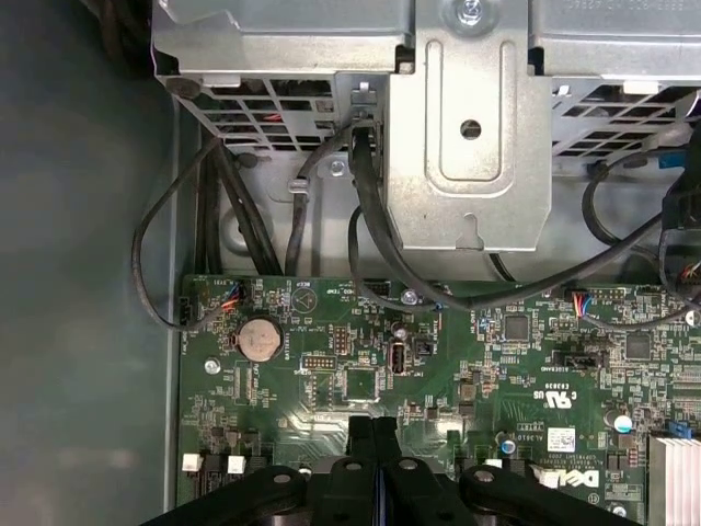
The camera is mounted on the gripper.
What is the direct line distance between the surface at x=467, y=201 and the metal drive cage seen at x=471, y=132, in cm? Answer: 2.2 cm
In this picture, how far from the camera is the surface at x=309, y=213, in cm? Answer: Looks like 22.6 cm.
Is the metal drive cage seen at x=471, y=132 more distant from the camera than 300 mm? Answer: no
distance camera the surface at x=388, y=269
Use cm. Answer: I'd estimate 21.9 cm.
